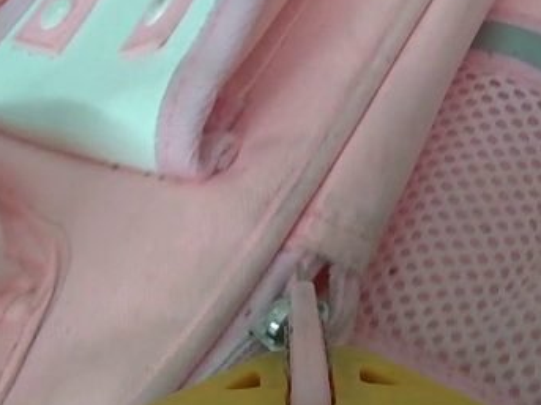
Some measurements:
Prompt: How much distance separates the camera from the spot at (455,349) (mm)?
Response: 142

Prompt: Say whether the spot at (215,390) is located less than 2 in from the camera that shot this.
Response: No.

